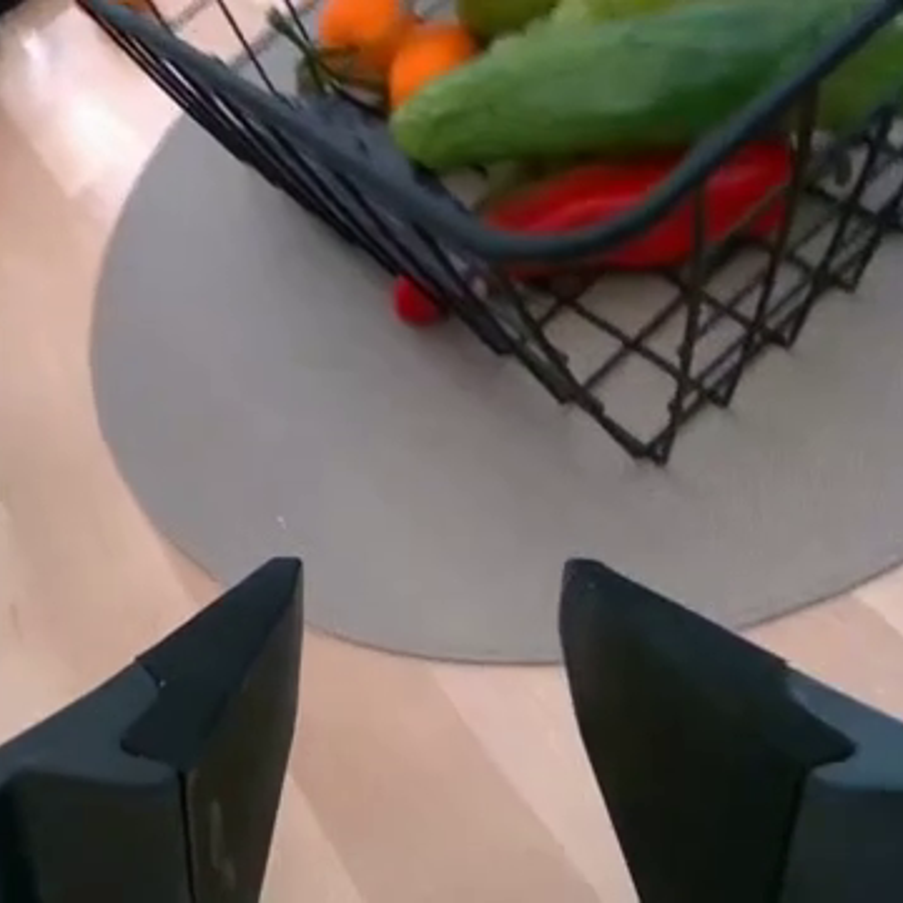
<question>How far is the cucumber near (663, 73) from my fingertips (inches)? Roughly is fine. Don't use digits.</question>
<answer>seven inches</answer>
